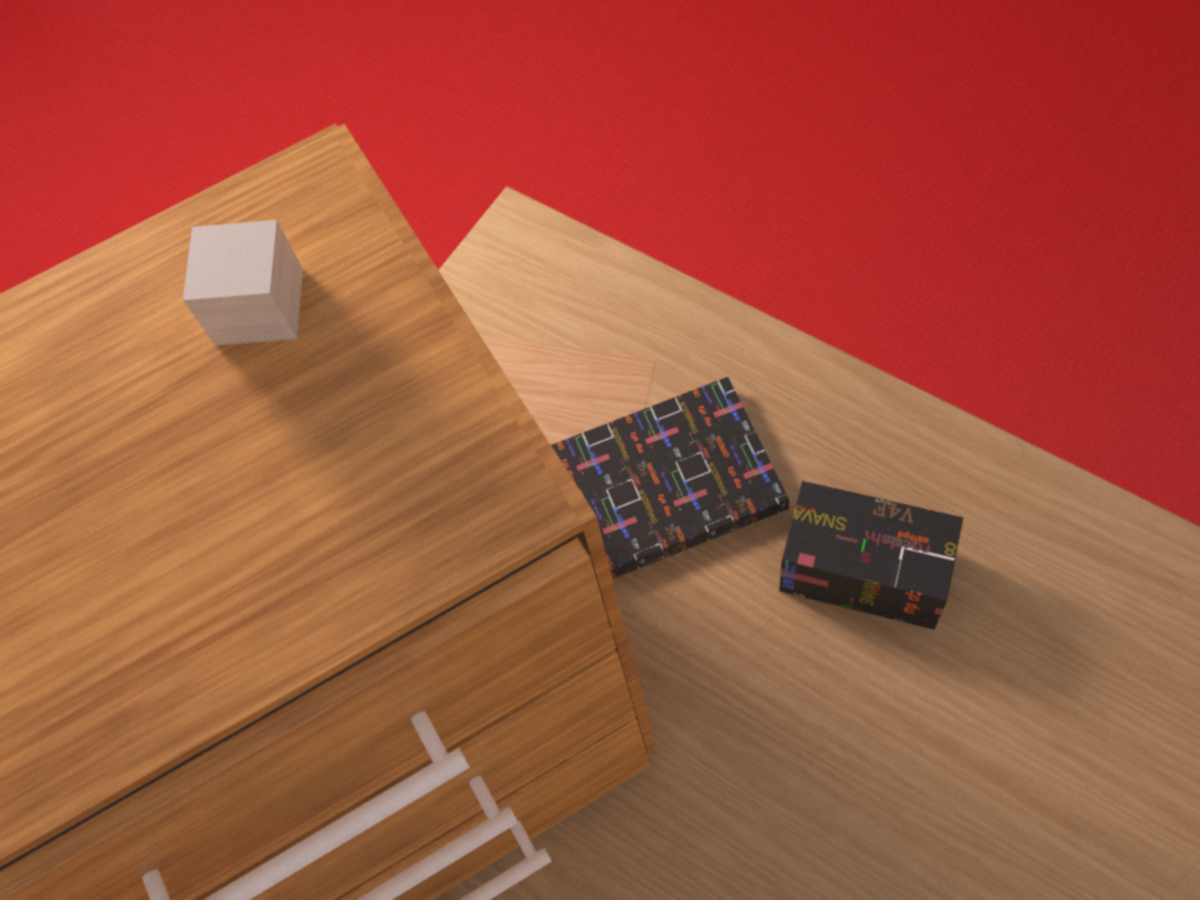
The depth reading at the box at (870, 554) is 97.5 cm.
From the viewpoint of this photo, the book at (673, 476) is 107.5 cm away.
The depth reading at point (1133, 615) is 100.6 cm.
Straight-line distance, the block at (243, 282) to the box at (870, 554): 54.6 cm.
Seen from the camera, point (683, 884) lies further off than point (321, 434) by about 33.4 cm.
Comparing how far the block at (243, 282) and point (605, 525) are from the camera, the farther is point (605, 525).
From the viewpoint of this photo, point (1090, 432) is 174.8 cm away.
